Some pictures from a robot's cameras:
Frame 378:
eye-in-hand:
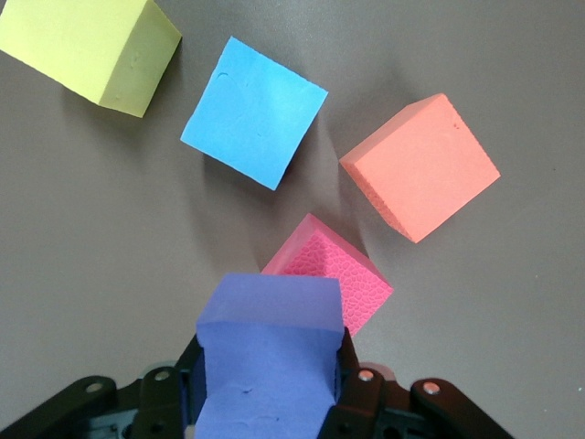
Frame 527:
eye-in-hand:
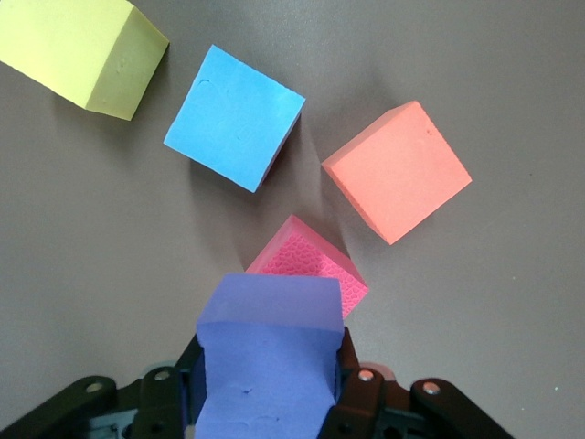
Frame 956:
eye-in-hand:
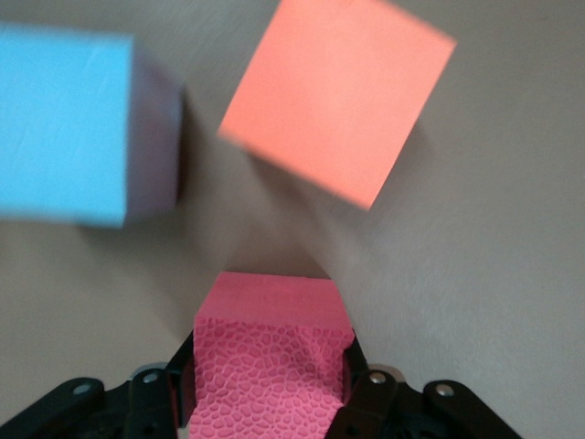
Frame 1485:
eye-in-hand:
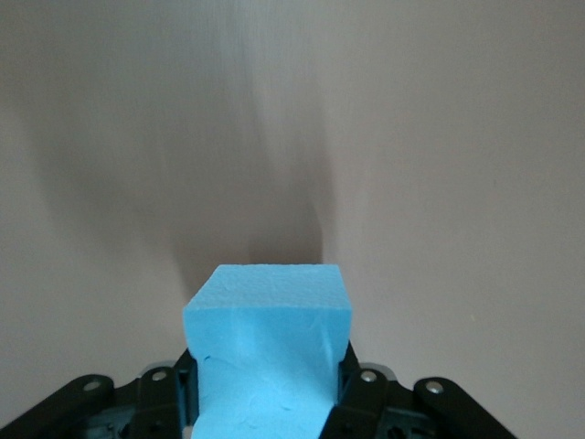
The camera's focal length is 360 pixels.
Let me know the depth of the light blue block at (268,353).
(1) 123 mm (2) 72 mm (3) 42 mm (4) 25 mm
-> 1
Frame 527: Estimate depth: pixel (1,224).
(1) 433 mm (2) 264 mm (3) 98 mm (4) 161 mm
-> 2
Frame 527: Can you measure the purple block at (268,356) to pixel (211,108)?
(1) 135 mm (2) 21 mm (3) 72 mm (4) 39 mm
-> 1
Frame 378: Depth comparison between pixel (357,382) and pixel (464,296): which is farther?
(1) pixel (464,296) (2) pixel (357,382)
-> 1
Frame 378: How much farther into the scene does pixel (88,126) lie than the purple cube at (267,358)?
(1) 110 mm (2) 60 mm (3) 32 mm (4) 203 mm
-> 1
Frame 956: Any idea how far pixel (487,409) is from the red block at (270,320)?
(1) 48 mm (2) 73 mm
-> 2
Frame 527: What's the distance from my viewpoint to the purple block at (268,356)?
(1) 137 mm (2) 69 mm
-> 1
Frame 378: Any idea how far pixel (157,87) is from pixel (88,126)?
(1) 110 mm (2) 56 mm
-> 2
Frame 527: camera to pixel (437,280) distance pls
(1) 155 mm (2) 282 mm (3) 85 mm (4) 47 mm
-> 2
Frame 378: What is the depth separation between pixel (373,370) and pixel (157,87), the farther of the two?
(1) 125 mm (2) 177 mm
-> 1
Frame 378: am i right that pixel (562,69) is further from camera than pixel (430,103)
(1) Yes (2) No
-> 1
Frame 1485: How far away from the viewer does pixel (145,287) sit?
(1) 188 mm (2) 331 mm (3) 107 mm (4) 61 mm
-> 1
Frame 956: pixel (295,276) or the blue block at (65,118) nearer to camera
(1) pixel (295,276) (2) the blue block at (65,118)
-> 2
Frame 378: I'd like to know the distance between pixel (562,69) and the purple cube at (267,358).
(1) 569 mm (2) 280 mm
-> 2
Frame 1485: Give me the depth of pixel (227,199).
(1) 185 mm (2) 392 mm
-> 1
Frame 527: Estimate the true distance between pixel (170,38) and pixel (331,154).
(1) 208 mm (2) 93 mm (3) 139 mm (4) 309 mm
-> 3
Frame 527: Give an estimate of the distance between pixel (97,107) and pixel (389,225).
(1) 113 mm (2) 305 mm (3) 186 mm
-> 3
